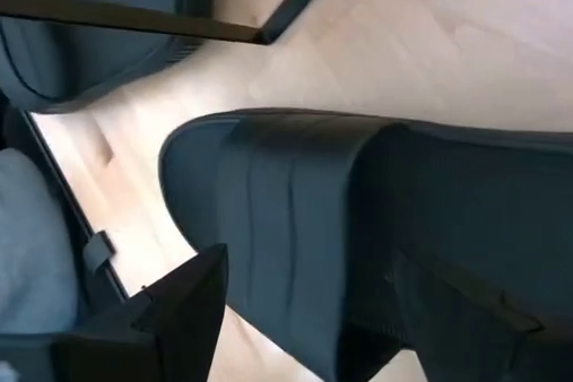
> Would you say the strap located at (248, 205) is less than 1 inch from the gripper's fingertips?
No
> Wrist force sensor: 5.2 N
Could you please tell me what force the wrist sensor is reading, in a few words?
5.2 N
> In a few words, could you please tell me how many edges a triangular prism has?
Nine edges
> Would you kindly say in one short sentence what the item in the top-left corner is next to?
The dark, rounded item in the top-left corner is next to the dark slide sandal.
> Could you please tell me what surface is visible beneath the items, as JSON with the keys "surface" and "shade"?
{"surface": "wood-look floor", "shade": "light"}
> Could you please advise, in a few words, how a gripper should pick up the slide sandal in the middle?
Grip its wide strap gently.
